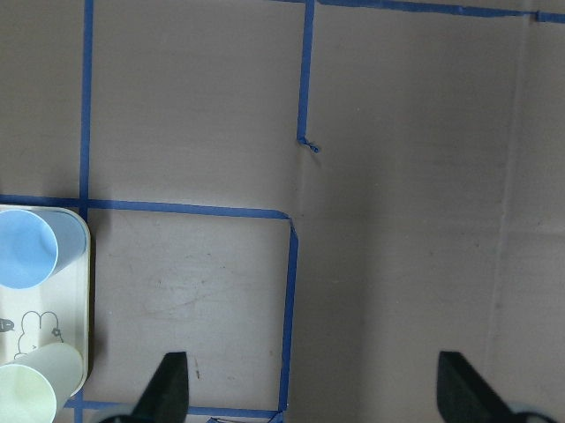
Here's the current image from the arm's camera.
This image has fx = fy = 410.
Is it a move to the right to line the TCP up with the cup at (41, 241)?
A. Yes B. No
B. No
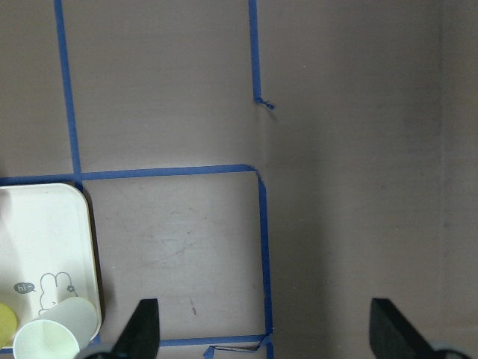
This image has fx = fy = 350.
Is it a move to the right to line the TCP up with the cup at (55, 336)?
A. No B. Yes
A. No
